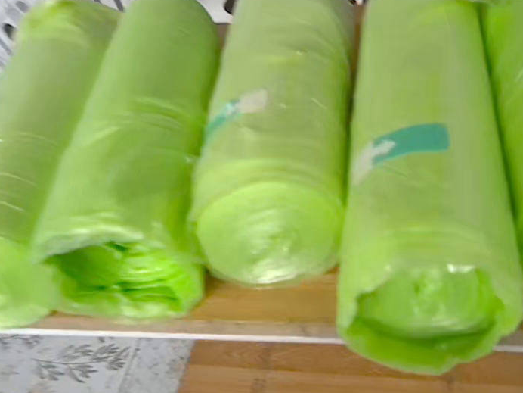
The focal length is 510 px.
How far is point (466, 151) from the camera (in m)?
0.13
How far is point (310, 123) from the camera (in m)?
0.16
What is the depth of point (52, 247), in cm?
15.4
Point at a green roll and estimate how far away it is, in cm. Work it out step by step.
Position in the image: (433, 290)
Edge pixels: (350, 167), (503, 171)
Apparent size = sqrt((503 - 350)^2 + (171 - 167)^2) = 153 px
True size ≈ 3.9 cm
Distance from the camera = focal length * true size / apparent size = 510 * 3.9 / 153 = 13.0 cm
